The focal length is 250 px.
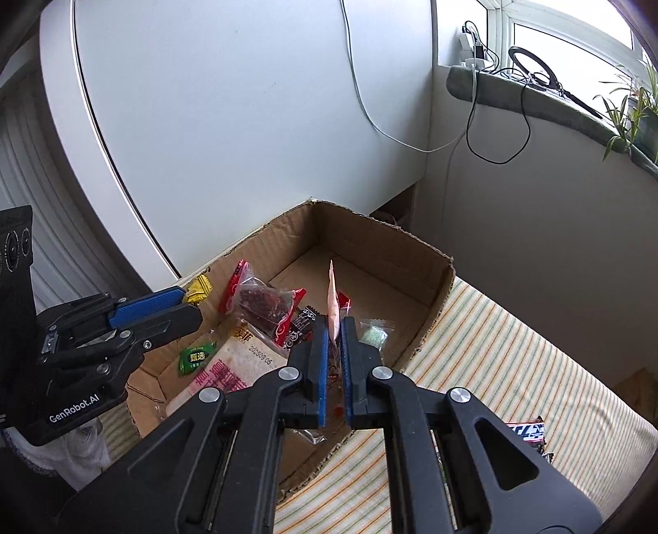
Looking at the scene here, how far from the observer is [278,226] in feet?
0.824

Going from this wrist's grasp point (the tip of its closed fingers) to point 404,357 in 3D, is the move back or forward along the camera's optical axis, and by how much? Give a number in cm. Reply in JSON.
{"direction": "forward", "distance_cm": 2.1}

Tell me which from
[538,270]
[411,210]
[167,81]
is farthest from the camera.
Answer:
[411,210]

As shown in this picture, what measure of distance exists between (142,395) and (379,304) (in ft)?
0.769

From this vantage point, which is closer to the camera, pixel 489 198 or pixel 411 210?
pixel 489 198

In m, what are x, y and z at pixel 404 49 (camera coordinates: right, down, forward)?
(0.142, -0.402, 0.345)

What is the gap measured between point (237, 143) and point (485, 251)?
24.81 inches

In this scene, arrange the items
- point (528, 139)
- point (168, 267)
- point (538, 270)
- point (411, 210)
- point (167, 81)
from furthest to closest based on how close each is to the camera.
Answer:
1. point (411, 210)
2. point (538, 270)
3. point (528, 139)
4. point (168, 267)
5. point (167, 81)

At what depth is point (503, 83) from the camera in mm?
330

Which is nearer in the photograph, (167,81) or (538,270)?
(167,81)

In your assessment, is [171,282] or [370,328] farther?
[171,282]

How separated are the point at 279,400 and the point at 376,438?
140mm

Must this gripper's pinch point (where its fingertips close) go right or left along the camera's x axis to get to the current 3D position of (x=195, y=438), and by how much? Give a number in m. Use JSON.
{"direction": "left", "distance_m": 0.036}

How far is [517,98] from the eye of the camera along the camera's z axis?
0.327 m

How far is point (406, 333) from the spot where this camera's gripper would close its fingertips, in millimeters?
111

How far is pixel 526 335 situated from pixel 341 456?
0.683 ft

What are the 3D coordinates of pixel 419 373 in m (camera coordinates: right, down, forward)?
(0.075, 0.096, 0.188)

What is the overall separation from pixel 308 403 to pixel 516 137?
586 mm

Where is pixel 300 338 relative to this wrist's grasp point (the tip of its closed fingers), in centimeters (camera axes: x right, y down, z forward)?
(-2.7, 3.2, 8.2)

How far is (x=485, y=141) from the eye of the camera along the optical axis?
1.446ft

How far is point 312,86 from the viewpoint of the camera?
287 mm

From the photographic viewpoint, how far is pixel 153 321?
110 millimetres

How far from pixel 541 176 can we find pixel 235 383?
0.615 metres

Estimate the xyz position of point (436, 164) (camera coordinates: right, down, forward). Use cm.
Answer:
(27.3, -24.3, 57.7)

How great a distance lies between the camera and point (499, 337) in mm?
197

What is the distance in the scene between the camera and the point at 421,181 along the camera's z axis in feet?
2.132

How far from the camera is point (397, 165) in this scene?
1.735ft
